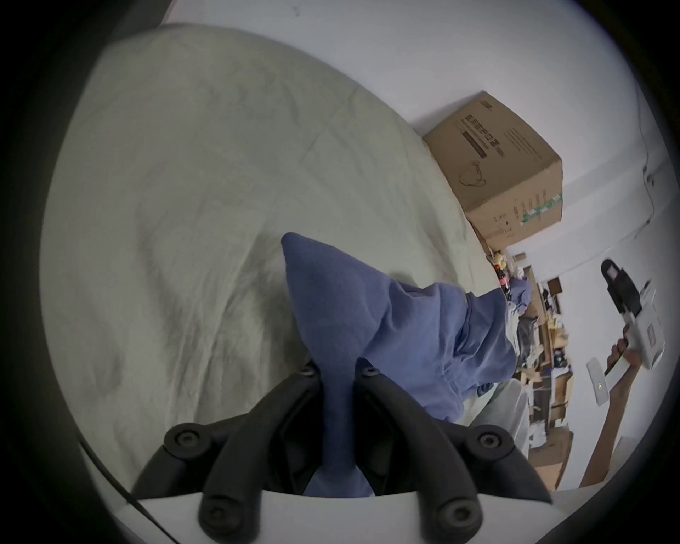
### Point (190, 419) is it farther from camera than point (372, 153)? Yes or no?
No

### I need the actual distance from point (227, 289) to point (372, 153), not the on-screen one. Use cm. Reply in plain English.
Somewhere around 32.1 centimetres.

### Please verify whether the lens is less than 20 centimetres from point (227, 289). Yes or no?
Yes

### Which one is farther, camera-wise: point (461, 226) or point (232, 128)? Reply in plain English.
I think point (461, 226).

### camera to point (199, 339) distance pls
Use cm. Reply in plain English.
I'd estimate 9.1 centimetres.

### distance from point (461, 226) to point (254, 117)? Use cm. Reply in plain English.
~59.2 centimetres

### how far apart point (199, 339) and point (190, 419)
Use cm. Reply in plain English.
The distance is about 4.9 centimetres.

